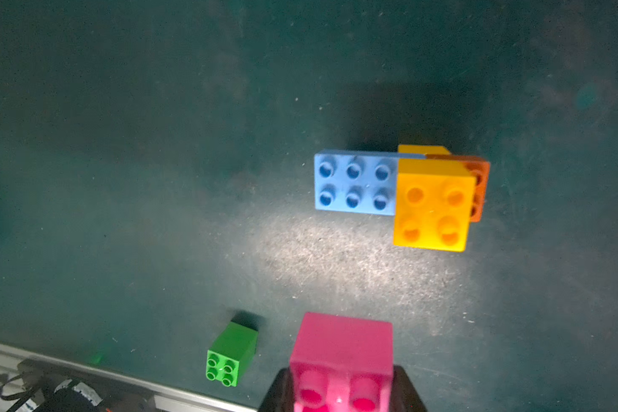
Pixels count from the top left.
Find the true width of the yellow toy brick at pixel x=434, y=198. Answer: 3.1 cm
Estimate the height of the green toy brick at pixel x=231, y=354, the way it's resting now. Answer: 4.4 cm
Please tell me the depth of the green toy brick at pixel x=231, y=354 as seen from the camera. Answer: 26.6 cm
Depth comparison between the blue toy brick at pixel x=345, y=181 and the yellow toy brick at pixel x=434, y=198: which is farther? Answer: the blue toy brick
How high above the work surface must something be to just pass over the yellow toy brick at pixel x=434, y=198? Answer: 9.9 cm
